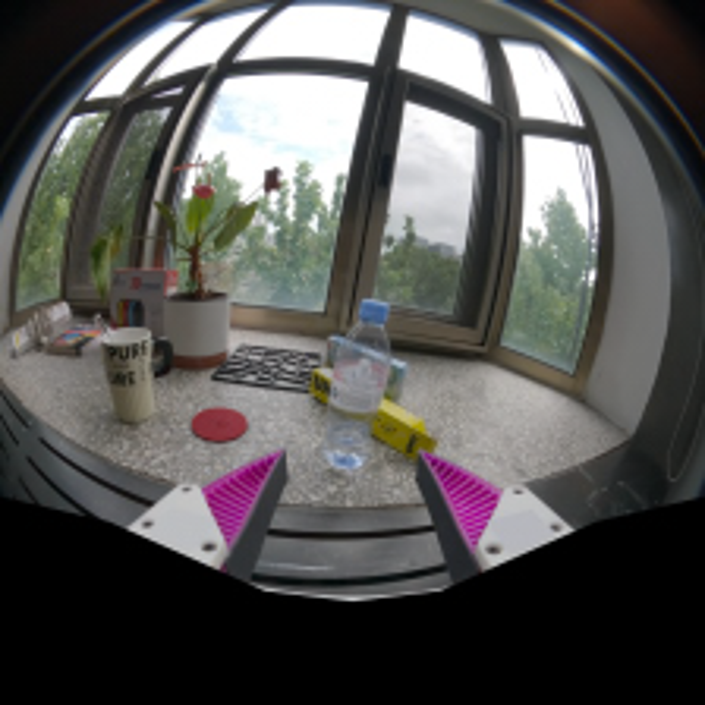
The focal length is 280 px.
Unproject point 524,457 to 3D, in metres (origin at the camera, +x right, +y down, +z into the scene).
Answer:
(0.309, 0.192, 0.398)

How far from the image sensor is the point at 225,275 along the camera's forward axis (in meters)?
0.86

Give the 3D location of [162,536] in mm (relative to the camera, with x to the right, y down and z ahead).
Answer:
(-64, 62, 57)

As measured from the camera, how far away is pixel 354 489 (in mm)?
306

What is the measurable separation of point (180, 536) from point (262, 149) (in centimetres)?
105.3

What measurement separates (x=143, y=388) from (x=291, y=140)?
0.91 metres

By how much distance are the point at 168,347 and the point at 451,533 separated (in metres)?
0.45

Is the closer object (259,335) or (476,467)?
(476,467)

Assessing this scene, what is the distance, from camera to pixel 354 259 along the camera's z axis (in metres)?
0.82

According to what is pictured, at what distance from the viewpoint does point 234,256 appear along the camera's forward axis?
85.8 cm

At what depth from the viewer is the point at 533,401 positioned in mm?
681

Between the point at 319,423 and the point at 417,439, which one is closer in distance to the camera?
the point at 417,439

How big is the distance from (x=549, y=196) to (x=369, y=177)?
0.77 meters

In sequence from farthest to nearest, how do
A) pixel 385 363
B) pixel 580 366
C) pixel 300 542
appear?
pixel 580 366, pixel 385 363, pixel 300 542

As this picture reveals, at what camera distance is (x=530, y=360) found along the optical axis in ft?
3.03

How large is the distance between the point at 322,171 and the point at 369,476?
3.040 feet

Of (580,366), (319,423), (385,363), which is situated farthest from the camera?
(580,366)

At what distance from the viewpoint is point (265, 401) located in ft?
1.56

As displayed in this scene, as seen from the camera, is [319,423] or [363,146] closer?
[319,423]

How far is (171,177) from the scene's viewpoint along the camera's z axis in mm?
671

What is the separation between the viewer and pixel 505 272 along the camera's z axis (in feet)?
2.99

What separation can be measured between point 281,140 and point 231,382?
836 mm

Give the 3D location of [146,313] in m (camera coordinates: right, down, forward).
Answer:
(-0.514, -0.096, 0.535)
